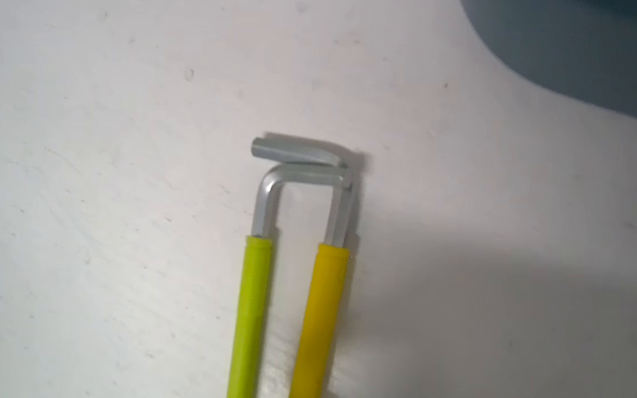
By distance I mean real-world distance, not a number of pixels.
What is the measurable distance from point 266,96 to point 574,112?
3.55 inches

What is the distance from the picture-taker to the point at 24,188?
0.162 m

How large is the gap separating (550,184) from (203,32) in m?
0.121

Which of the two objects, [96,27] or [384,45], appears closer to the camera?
[384,45]

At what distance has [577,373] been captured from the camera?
0.310ft

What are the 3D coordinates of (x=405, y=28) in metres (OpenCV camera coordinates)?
(0.026, -0.047, 0.117)

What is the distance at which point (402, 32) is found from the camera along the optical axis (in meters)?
0.118

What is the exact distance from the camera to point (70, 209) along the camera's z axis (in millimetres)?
154

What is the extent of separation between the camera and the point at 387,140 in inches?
4.57

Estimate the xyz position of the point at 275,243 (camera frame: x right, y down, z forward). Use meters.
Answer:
(-0.014, 0.014, 0.124)

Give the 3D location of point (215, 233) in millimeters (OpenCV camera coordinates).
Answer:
(-35, 11, 132)

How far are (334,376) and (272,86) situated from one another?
89mm

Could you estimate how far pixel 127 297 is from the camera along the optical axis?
141 mm

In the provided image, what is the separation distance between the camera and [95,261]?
0.147 m

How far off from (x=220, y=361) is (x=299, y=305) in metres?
0.034

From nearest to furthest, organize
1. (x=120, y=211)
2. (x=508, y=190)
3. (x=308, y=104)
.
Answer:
(x=508, y=190) → (x=308, y=104) → (x=120, y=211)

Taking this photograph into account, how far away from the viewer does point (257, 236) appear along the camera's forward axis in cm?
12.3

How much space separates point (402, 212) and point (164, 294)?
0.288 feet

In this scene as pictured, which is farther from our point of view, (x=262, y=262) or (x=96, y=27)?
(x=96, y=27)

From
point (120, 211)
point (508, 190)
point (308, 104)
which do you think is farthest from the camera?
point (120, 211)

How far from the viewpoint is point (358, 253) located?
11.6 centimetres

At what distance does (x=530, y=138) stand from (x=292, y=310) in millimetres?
83

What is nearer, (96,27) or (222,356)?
(222,356)
